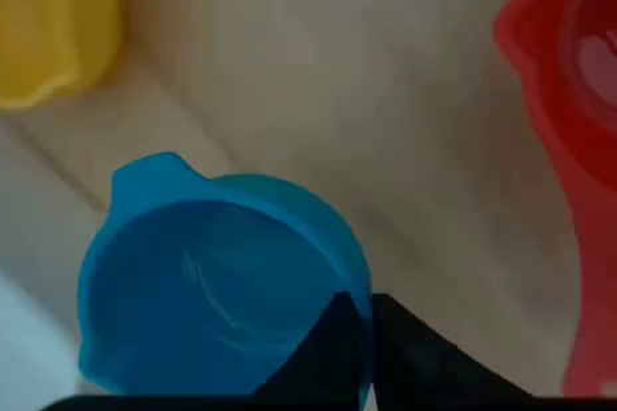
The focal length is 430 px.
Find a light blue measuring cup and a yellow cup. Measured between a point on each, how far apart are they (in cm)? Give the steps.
Light blue measuring cup: at (221, 260), depth ≈ 13.5 cm
Yellow cup: at (12, 64), depth ≈ 15.2 cm
Offset across the image ≈ 10.5 cm
Depth offset = 15.2 - 13.5 = 1.7 cm
Distance = √(offset across the image² + depth offset²) = √(10.5² + 1.7²) = 10.6 cm
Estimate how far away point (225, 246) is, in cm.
13.3
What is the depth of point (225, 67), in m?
0.148
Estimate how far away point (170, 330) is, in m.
0.132
